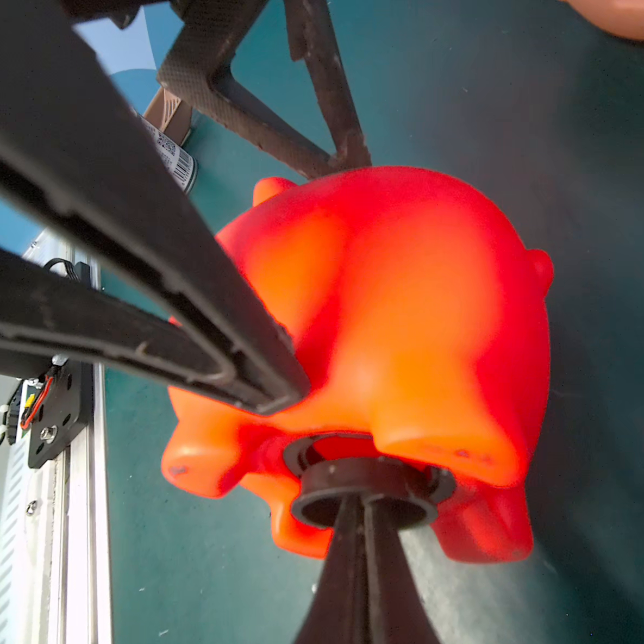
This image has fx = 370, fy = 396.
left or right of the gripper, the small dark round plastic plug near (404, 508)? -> It's right for the small dark round plastic plug near (404, 508).
